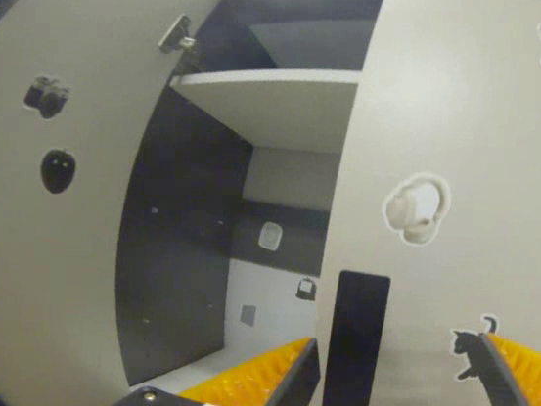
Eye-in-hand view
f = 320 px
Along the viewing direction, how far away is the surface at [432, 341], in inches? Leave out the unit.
5.8
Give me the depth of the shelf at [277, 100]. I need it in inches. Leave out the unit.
13.8
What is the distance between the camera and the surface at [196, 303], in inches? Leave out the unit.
19.4
